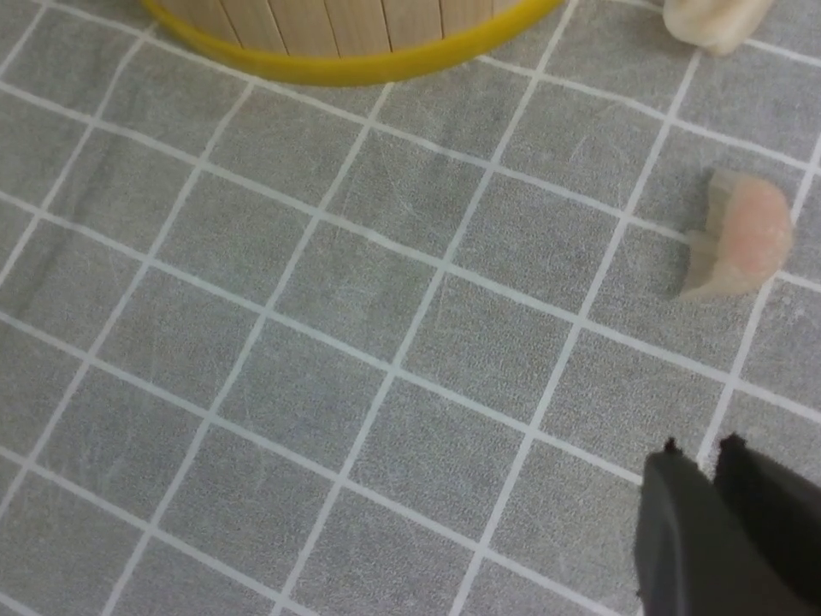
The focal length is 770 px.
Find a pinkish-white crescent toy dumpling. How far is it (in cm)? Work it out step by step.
Pixel: (741, 246)
Endpoints: (733, 294), (747, 174)
Size in the image = √((747 - 733)² + (294 - 174)²) = 121 px
Actual size ≈ 3.9 cm
Distance = focal length · actual size / size in the image = 770 · 3.9 / 121 = 24.8 cm
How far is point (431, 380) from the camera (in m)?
0.254
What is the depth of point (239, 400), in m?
0.259
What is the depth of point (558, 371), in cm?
25.0
